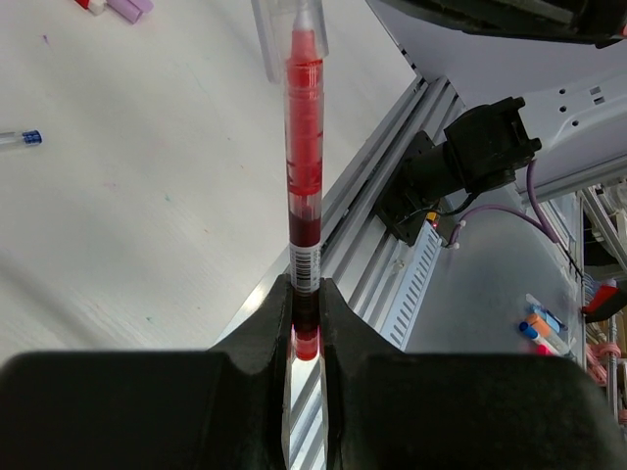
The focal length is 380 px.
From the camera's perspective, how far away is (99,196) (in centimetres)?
25.4

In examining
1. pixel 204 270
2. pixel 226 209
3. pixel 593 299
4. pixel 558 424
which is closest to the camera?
pixel 558 424

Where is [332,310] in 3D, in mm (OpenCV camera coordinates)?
(5, 20, 106)

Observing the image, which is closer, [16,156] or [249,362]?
[249,362]

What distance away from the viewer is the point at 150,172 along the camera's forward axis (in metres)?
0.282

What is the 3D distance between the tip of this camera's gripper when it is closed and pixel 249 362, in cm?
8.0

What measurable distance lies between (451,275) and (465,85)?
0.398m

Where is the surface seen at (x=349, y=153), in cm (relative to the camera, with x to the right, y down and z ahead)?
(4.0, -10.0, 44.8)

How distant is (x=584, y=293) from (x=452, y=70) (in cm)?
58.7

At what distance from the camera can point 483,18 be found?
0.100 meters

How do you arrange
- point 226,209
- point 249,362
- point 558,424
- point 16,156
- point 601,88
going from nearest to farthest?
point 558,424 → point 249,362 → point 16,156 → point 226,209 → point 601,88

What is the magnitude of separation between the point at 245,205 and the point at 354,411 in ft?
0.963

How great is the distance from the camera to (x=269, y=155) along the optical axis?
0.365 m

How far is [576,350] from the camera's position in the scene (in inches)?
28.77

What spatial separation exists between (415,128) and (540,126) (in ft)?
0.683

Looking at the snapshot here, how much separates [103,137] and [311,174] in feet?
0.763

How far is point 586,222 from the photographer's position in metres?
1.144

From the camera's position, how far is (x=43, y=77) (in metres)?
0.253

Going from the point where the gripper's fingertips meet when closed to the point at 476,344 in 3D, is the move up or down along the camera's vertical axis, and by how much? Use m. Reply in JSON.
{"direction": "down", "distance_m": 0.120}

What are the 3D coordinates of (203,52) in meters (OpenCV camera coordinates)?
(-0.103, -0.171, 0.348)

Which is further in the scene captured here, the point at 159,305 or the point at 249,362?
the point at 159,305

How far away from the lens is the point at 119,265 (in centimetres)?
24.9

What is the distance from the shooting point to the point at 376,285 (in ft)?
1.333

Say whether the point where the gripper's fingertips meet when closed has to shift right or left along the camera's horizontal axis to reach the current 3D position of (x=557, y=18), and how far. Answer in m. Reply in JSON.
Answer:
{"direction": "right", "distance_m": 0.066}

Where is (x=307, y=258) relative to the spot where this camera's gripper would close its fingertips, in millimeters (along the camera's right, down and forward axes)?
(0, -13, -35)

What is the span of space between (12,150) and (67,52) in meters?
0.088

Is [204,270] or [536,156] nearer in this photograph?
[204,270]
